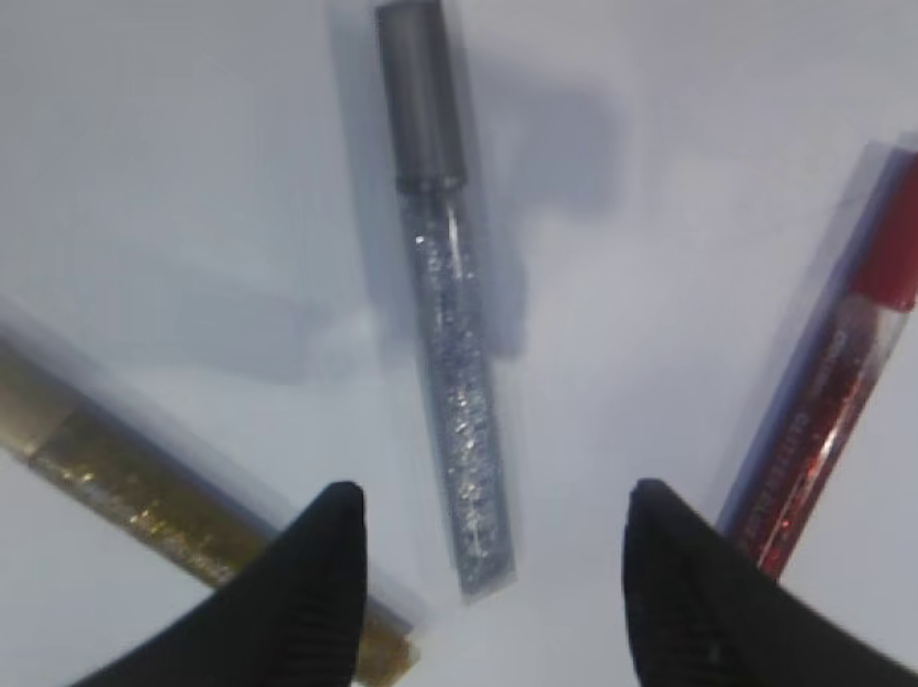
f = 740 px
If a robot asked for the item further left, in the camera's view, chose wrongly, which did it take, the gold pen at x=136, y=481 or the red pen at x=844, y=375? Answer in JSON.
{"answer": "the red pen"}
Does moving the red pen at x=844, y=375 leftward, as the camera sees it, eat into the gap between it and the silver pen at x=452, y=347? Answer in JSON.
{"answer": "yes"}
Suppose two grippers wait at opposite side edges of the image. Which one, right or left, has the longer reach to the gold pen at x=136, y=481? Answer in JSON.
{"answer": "right"}
